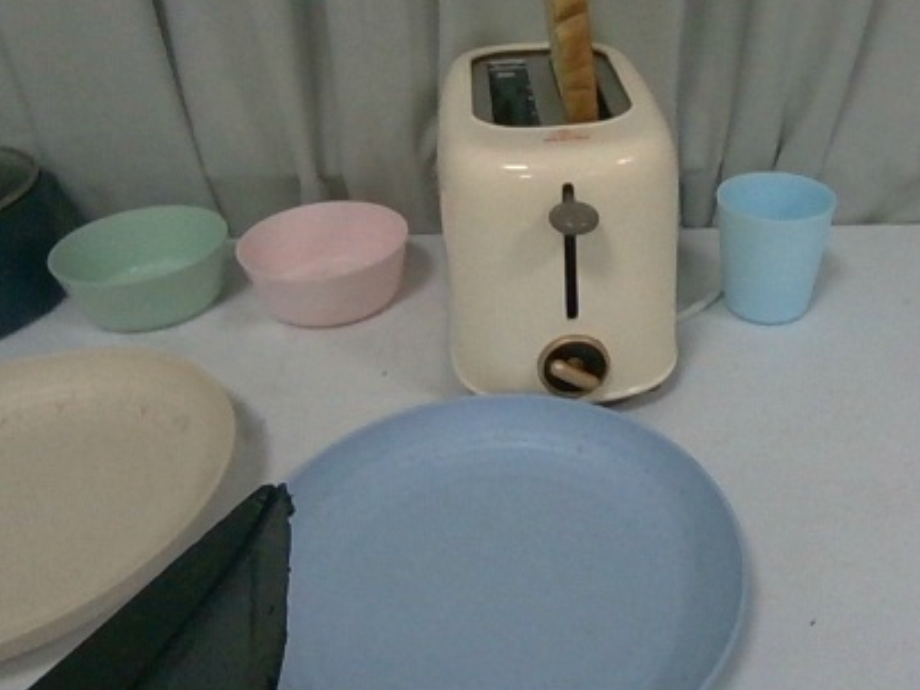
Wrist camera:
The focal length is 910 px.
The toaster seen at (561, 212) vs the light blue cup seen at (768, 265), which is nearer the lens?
toaster
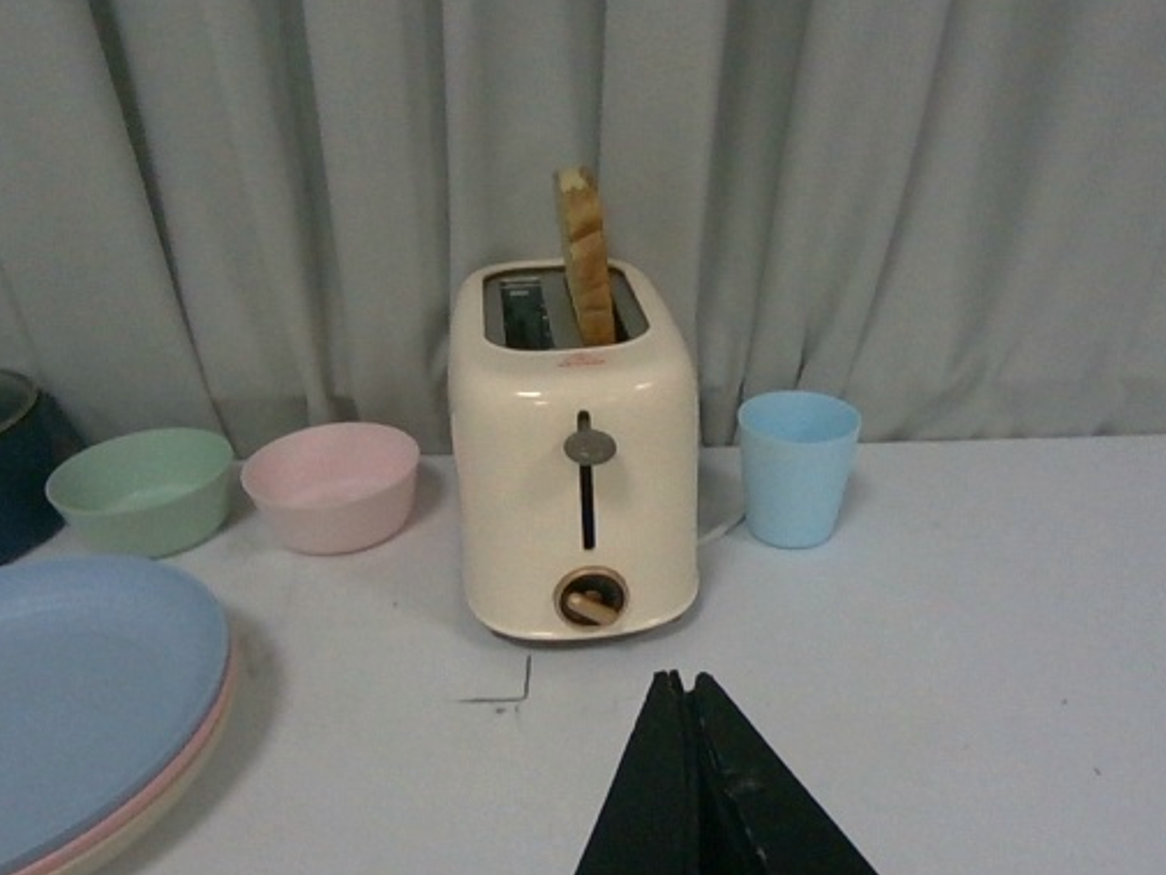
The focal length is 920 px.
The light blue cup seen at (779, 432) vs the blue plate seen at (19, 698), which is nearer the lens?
blue plate
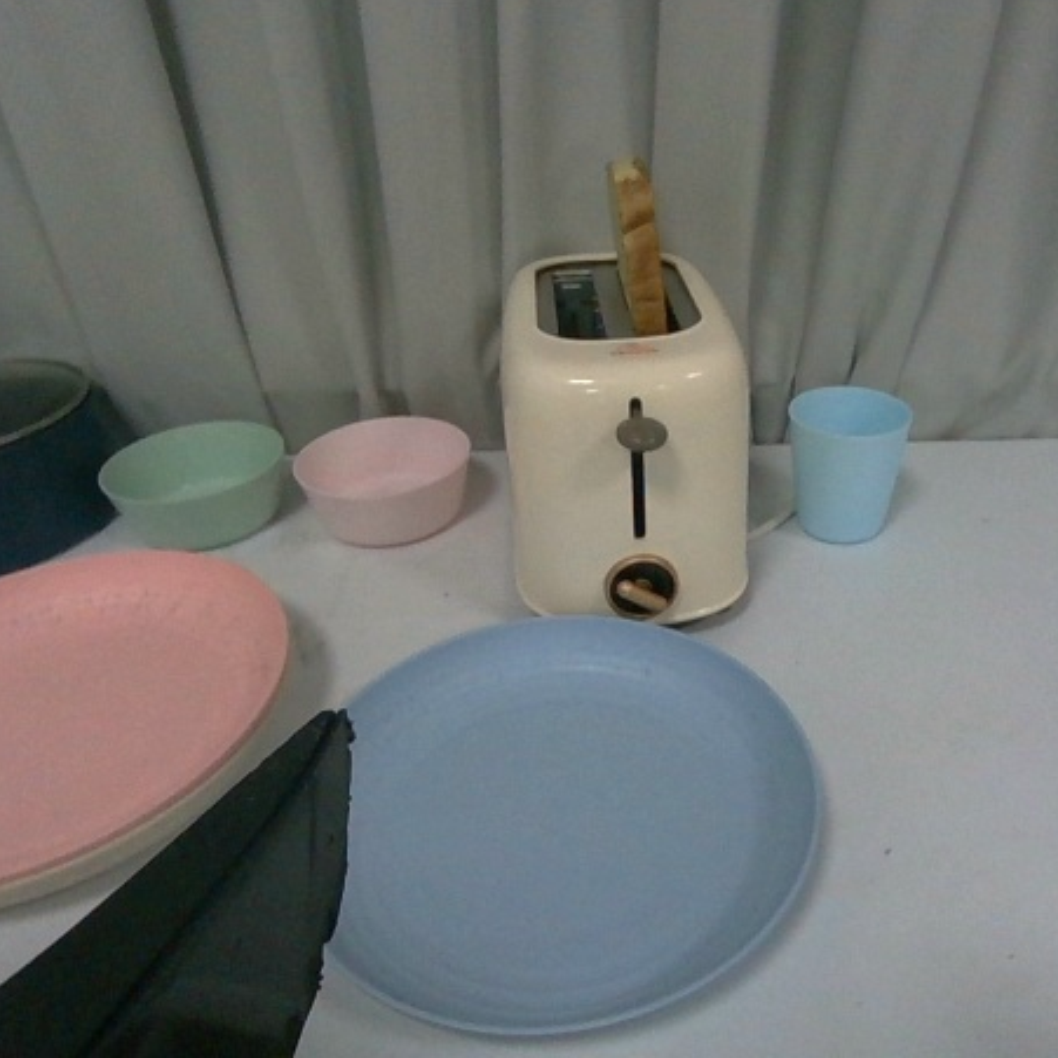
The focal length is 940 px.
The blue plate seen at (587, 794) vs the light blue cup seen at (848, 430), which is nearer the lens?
blue plate
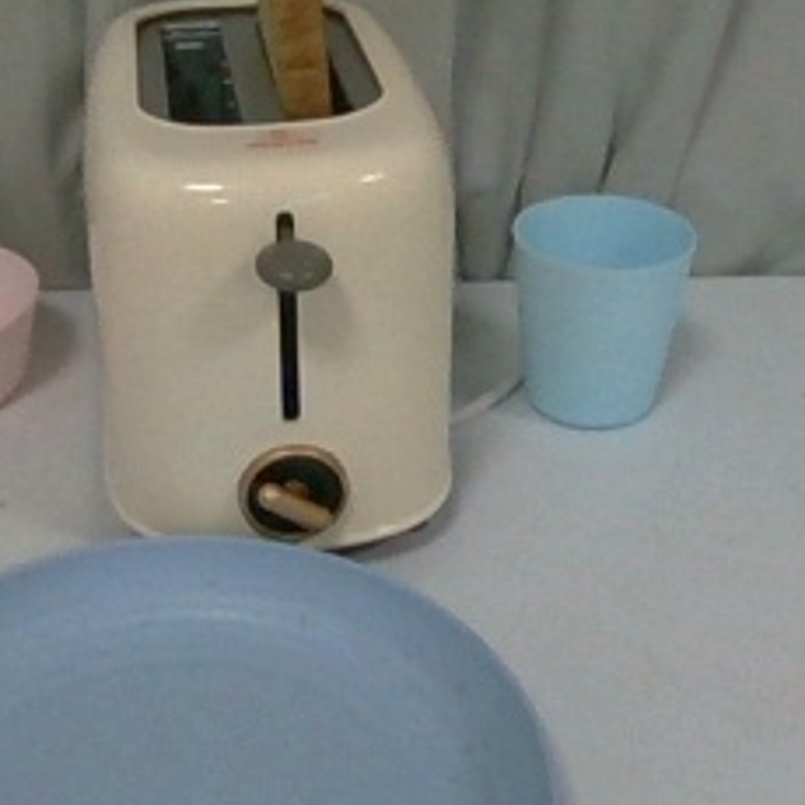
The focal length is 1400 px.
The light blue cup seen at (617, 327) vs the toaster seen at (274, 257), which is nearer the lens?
toaster
